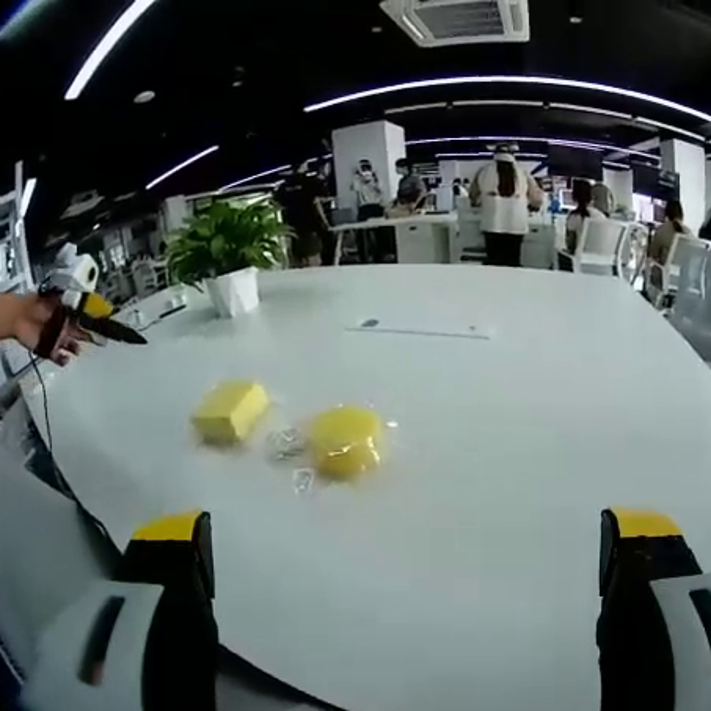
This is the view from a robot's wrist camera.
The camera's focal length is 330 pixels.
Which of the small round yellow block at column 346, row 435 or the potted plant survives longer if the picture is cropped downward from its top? the small round yellow block
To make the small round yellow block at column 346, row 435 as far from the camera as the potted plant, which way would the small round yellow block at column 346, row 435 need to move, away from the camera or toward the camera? away from the camera
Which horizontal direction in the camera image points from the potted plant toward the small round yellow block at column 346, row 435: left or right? right
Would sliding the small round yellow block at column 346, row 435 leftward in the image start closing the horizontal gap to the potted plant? yes
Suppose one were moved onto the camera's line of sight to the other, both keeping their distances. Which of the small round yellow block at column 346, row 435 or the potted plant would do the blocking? the small round yellow block
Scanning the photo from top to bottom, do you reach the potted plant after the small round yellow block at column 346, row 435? no
